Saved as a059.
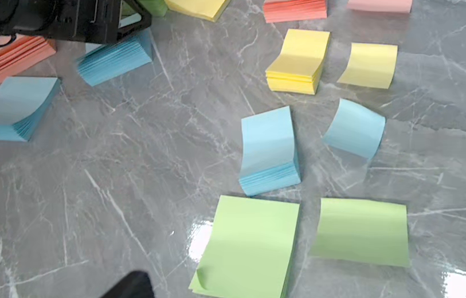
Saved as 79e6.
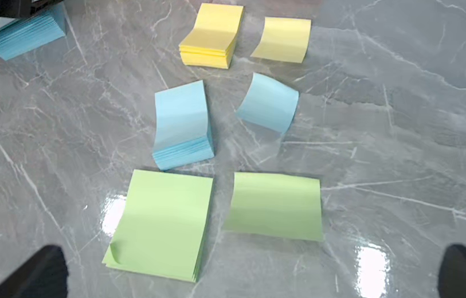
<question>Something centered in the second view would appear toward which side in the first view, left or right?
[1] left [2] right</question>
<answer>2</answer>
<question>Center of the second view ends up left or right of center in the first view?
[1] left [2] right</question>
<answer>2</answer>
